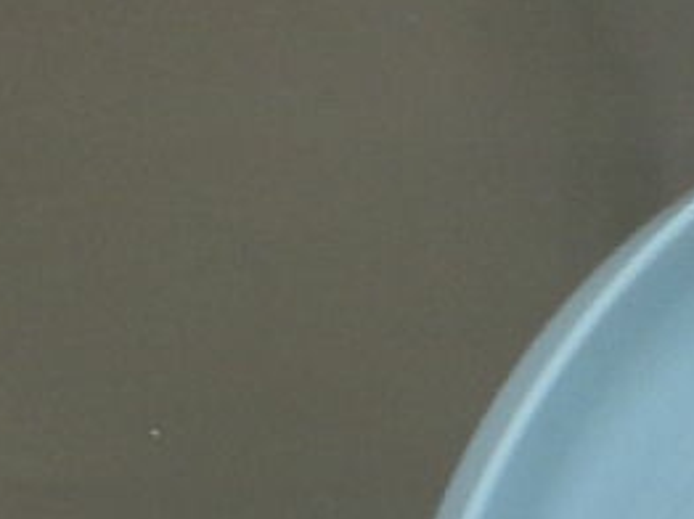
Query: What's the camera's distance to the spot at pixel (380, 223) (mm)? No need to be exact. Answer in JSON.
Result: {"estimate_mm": 271}
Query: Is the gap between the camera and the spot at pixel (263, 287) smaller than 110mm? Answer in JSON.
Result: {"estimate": false}
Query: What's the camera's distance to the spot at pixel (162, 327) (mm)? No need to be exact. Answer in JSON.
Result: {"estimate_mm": 259}
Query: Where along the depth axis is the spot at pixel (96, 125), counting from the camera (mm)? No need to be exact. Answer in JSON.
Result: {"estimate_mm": 248}
